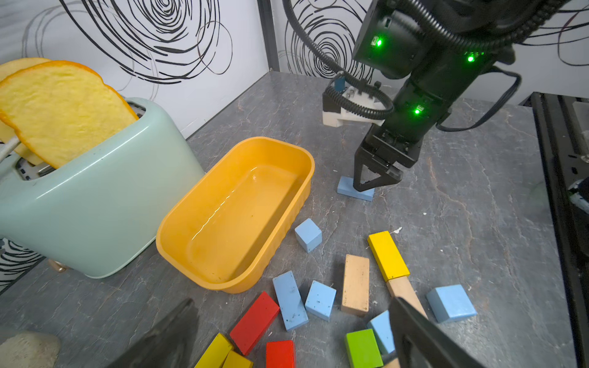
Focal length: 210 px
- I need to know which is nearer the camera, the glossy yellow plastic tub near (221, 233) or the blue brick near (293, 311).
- the blue brick
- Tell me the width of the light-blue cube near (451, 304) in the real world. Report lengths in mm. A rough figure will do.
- 40 millimeters
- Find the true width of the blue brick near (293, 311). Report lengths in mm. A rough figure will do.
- 29 millimeters
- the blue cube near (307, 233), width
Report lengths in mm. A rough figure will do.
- 34 millimeters
